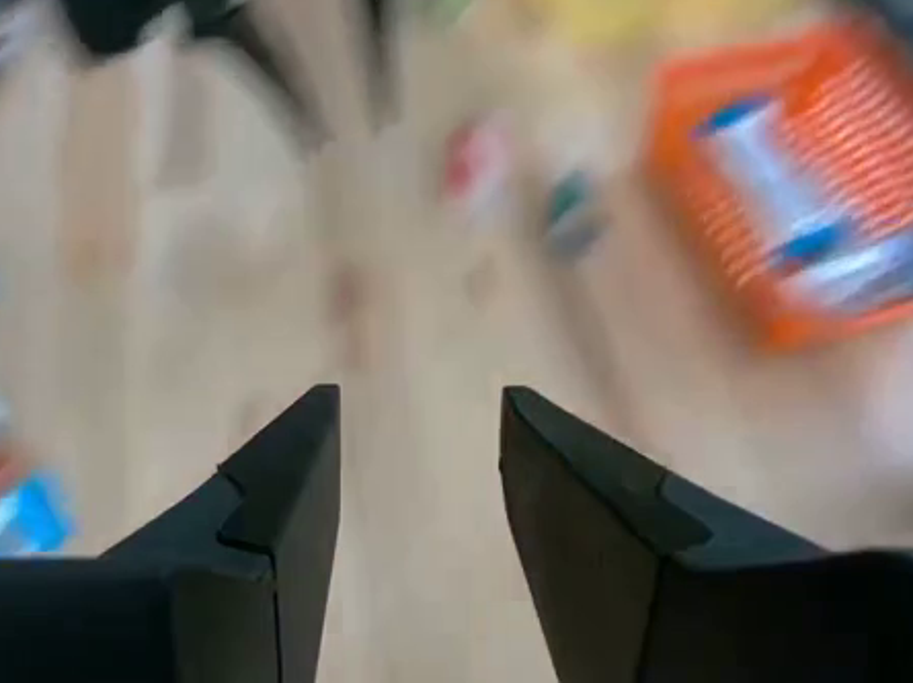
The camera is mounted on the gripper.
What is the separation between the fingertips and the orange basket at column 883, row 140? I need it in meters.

0.337 meters

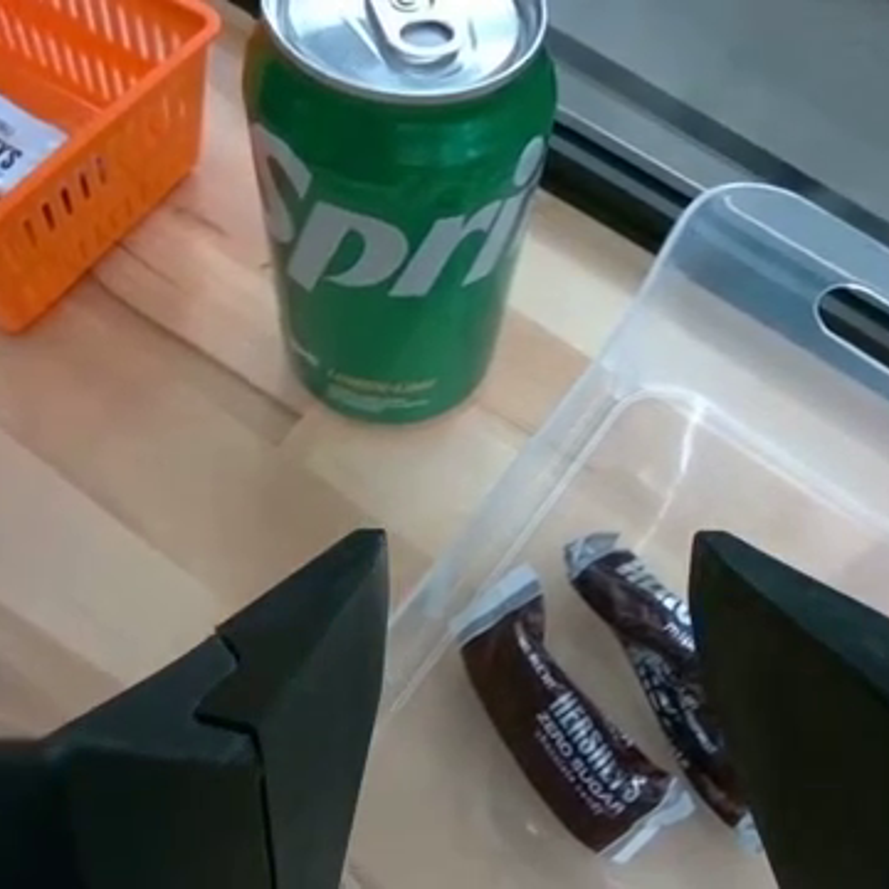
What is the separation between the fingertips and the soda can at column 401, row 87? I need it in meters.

0.090 meters

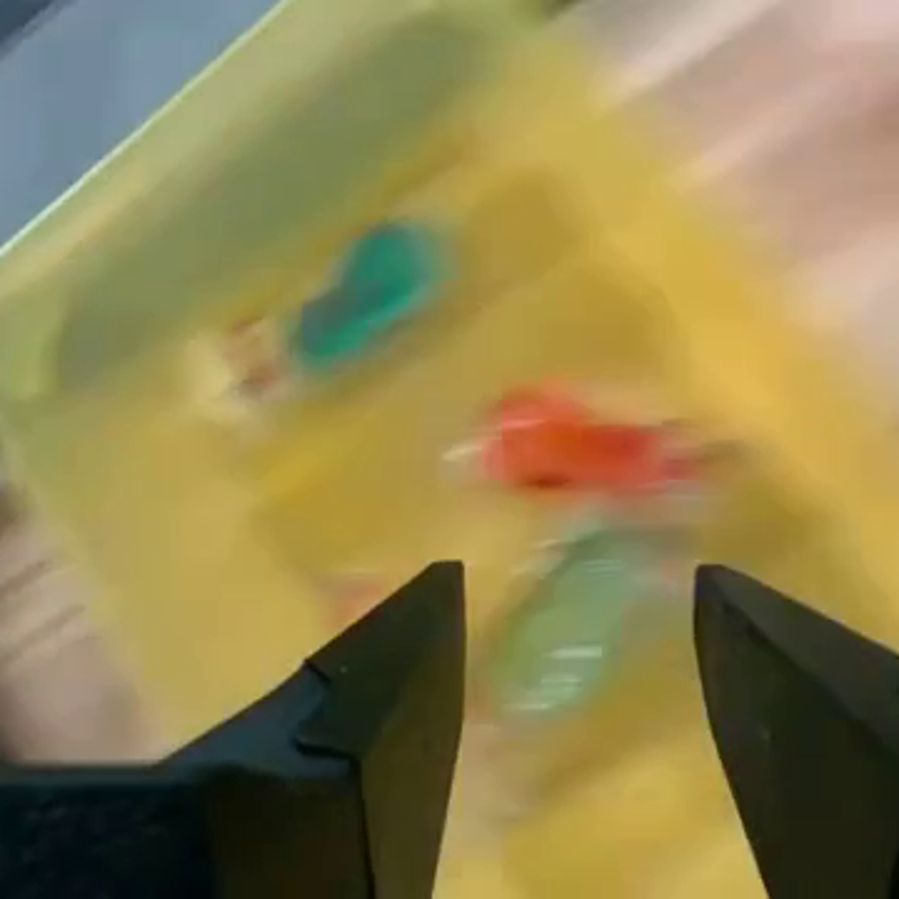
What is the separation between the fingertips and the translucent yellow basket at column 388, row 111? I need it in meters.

0.127 meters

